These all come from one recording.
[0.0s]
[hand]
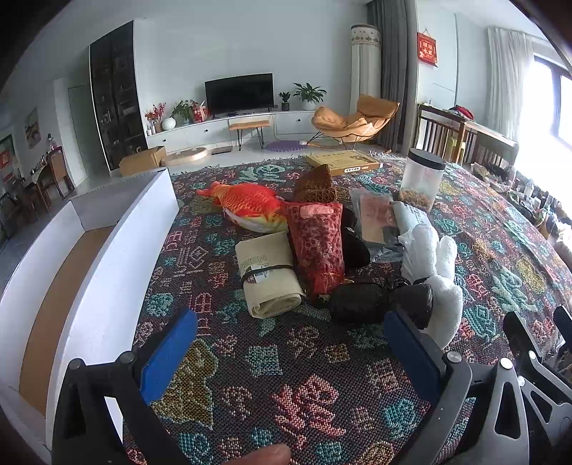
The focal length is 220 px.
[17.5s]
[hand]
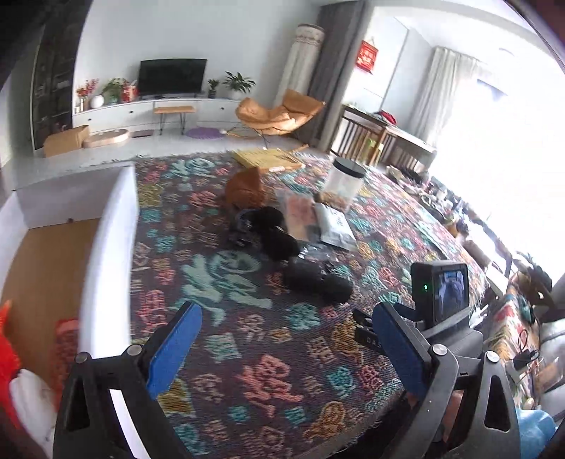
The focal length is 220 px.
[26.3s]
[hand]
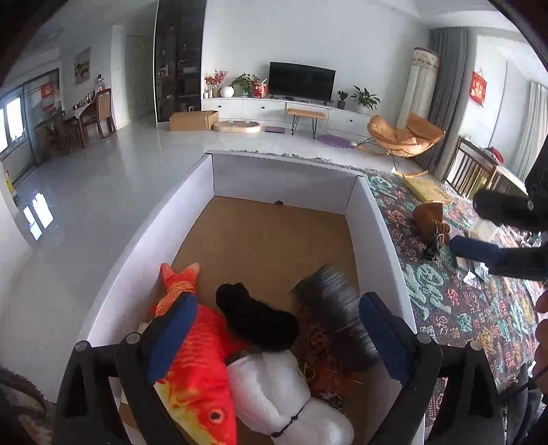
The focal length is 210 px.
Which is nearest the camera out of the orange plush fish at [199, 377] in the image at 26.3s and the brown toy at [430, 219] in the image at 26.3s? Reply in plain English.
That's the orange plush fish.

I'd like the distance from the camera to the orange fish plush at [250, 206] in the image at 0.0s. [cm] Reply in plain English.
I'd estimate 35.3 cm.

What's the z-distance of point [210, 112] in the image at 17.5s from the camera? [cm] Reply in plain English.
About 226.4 cm.

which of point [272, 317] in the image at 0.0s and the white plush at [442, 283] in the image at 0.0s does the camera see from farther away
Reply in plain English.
Point [272, 317] in the image at 0.0s lies farther out.

